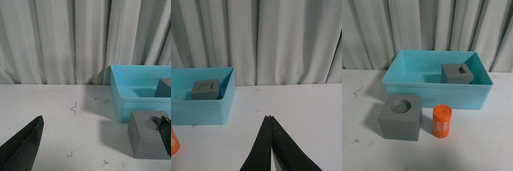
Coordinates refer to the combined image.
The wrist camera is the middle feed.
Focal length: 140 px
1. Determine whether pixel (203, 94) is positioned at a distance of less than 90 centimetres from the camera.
Yes.
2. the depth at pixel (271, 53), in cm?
Somewhere near 57.9 centimetres.
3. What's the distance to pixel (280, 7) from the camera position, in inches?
Pixel (280, 7) sits about 19.0 inches away.
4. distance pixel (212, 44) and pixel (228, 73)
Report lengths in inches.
About 5.1 inches.
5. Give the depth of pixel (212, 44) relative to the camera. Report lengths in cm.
Around 54.7 centimetres.
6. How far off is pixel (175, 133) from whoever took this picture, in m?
The depth is 0.435 metres.
